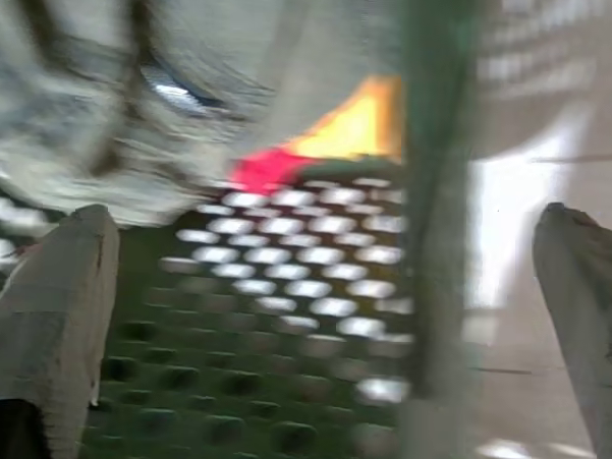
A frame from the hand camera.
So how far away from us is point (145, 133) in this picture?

~36.3 centimeters

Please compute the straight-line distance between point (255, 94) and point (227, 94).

~1.5 centimeters

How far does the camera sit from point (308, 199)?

~46.3 centimeters

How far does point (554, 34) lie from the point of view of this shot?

~41.0 centimeters

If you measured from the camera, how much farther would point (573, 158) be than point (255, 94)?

~8.6 centimeters

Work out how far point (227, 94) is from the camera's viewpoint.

~36.0 centimeters

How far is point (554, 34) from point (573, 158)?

~8.6 centimeters

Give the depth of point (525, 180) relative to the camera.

~46.5 centimeters

